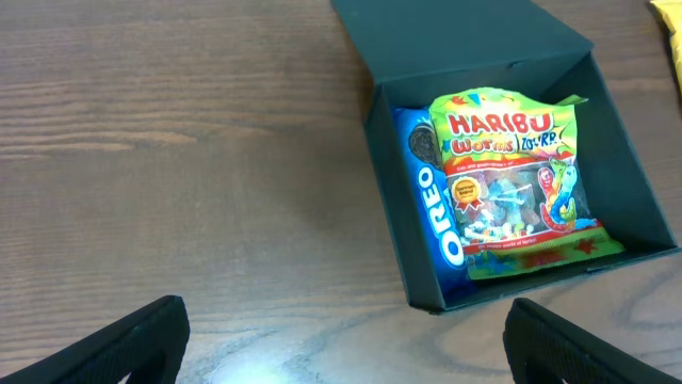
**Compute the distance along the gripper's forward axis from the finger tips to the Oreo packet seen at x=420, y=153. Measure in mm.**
Around 215 mm.

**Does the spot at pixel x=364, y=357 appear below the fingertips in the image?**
Yes.

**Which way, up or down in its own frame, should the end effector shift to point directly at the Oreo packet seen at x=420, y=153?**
Down.

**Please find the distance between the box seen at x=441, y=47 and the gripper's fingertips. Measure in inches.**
Around 11.1 in.

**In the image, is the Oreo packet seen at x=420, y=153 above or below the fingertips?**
Above.

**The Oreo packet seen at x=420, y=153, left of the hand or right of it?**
Right.

